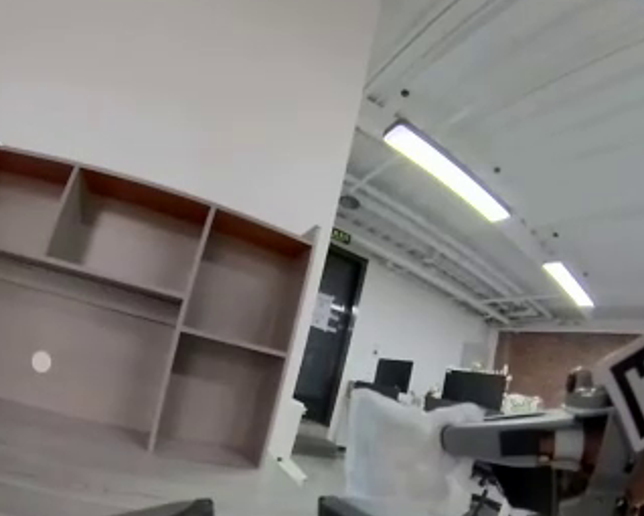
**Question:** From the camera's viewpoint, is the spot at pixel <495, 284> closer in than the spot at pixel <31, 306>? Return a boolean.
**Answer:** false

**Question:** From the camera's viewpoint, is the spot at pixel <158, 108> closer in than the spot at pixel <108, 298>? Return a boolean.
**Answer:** false

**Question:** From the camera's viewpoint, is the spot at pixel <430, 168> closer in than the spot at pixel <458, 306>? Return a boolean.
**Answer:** true

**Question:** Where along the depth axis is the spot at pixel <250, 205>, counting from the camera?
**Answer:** approximately 32.9 inches

